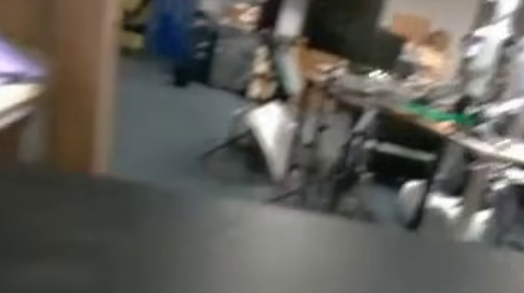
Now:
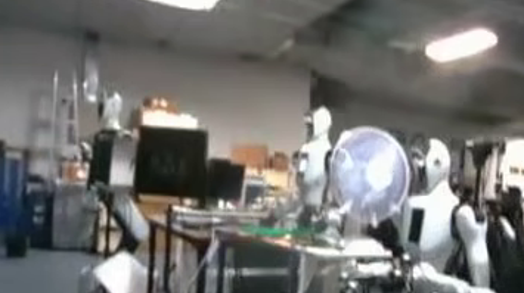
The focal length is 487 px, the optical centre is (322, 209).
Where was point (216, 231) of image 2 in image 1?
[371, 102]
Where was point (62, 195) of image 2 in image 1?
[225, 35]
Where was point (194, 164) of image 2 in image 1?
[364, 27]
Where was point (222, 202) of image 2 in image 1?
[377, 72]
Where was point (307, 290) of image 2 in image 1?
[446, 182]
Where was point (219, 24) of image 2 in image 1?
out of view
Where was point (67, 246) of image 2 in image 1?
[223, 85]
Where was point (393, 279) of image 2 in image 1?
out of view
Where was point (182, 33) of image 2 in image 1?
out of view
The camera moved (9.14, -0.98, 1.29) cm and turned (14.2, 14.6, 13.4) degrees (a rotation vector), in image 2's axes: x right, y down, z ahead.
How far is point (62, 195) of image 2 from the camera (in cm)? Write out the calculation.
Match in image 1: (225, 35)
Lens distortion: small
Corrected for the turn = (225, 35) rotated by (-14.2, -14.6, -13.4) degrees = (69, 195)
Shift in x = 69 - 62 = 7 px, too small to triangulate
Depth by eye ≈ 577.1 cm
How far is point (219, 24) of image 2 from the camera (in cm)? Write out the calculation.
Match in image 1: out of view, so can't triangulate
Depth by eye ≈ 675.3 cm
